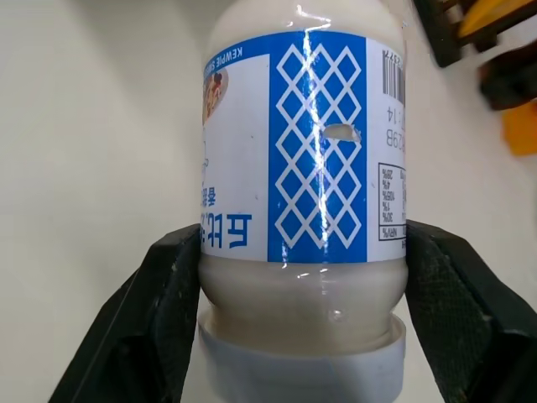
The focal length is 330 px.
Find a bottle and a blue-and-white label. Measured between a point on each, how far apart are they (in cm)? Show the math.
Bottle: pixel (303, 268), depth ~ 6.8 cm
Blue-and-white label: pixel (294, 195), depth ~ 7.0 cm
Gap in the image plane ~ 1.5 cm
Depth gap = 7.0 - 6.8 = 0.2 cm
Distance = sqrt(gap in the image plane**2 + depth gap**2) = sqrt(1.5**2 + 0.2**2) = 1.5 cm
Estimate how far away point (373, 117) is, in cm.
7.5
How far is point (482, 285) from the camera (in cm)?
6.3
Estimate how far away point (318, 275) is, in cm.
6.8
